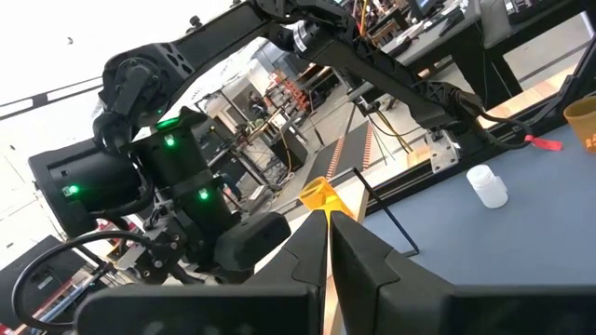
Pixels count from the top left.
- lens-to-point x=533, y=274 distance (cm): 33
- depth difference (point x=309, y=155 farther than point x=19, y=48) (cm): 166
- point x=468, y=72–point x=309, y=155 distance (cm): 349
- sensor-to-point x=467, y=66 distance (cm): 84
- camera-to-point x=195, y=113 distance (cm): 30
